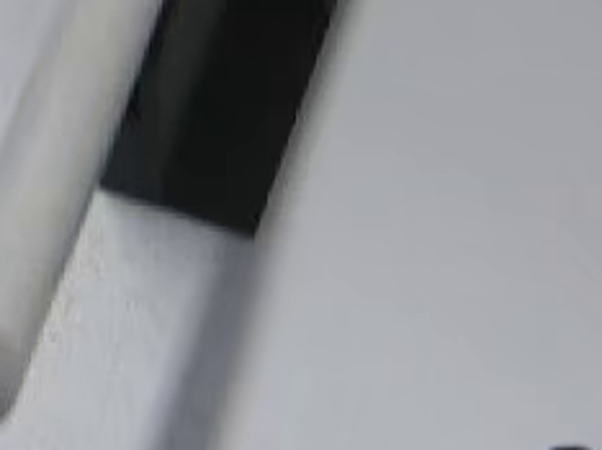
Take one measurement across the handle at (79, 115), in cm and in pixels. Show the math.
Actual span ~ 1.9 cm
Endpoints: (24, 94), (116, 129)
Span in pixels = sqrt((116 - 24)**2 + (129 - 94)**2) = 98 px
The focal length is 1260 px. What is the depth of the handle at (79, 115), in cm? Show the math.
Depth = focal length * actual span / span in pixels = 1260 * 1.9 / 98 = 24.4 cm
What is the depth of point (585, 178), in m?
0.38
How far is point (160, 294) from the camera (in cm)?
37.0
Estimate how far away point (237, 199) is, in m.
0.37
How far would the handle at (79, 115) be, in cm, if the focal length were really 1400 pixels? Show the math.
Depth = focal length * actual span / span in pixels = 1400 * 1.9 / 98 = 27.1 cm
